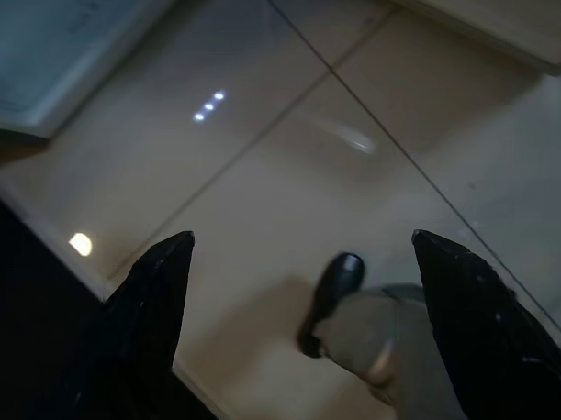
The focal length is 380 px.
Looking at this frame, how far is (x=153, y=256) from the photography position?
0.088 m

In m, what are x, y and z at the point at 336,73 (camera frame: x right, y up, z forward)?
(0.099, 0.241, 0.657)

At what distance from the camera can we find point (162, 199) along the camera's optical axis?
0.679m

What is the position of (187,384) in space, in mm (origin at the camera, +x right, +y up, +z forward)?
(-170, -321, 686)

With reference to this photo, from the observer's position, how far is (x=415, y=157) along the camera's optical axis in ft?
2.162

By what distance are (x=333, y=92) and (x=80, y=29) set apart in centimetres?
40.8

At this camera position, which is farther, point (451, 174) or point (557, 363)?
point (451, 174)

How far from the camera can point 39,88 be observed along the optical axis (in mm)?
580

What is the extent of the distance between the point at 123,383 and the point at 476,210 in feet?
2.312

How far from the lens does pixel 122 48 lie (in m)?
0.618

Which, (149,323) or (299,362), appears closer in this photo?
(149,323)

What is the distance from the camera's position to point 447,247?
0.321ft

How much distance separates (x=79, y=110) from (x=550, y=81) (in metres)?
0.845

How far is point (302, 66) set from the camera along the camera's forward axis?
658 mm

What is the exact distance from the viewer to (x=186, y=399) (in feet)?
2.217

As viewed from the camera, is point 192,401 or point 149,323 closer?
point 149,323

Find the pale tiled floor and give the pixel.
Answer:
(288,171)

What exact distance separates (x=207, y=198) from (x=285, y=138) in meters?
0.175
